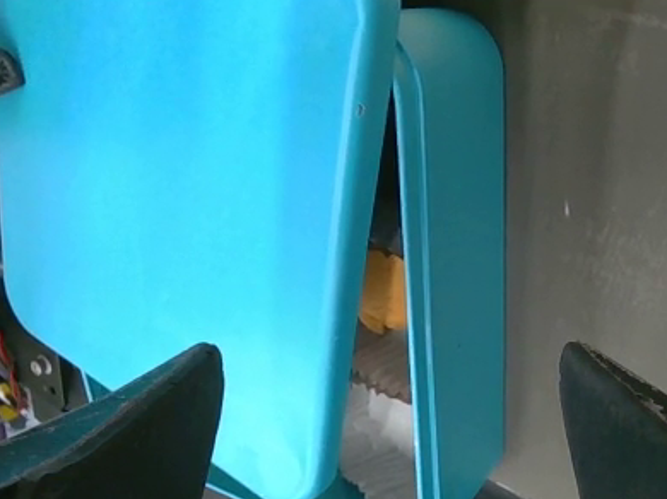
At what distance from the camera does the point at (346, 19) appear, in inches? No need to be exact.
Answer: 6 inches.
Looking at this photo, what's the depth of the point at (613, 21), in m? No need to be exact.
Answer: 0.19 metres.
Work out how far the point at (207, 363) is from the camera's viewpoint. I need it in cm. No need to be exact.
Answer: 14 centimetres.
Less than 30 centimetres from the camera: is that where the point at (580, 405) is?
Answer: Yes.
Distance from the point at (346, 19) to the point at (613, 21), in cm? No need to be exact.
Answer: 8 centimetres.
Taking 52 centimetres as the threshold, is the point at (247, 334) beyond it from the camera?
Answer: No.
